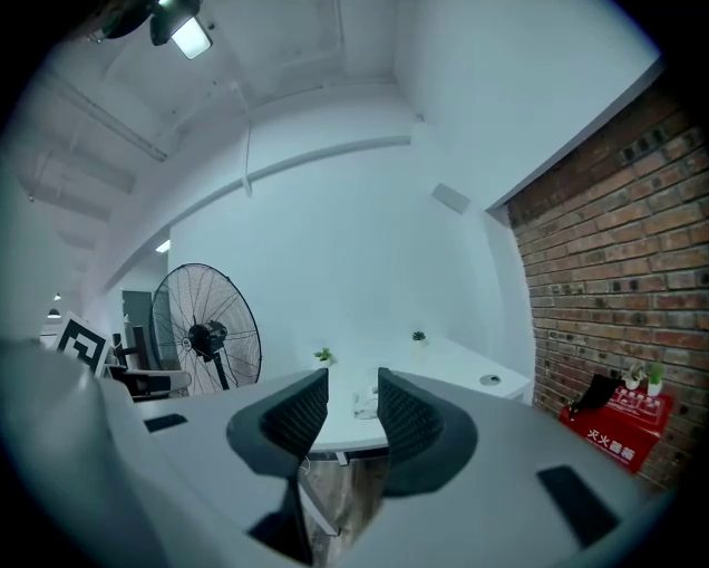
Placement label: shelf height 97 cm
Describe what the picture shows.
A fisheye view past a gripper's dark jaws shows a white table in a room with pale walls, a large black fan on the left, and a brick wall with a red box on the right.
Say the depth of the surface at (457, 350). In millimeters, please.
Approximately 653 mm
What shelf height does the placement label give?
97 cm
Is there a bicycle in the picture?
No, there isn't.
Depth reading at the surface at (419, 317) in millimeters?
Approximately 871 mm
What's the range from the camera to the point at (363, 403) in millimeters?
Approximately 402 mm
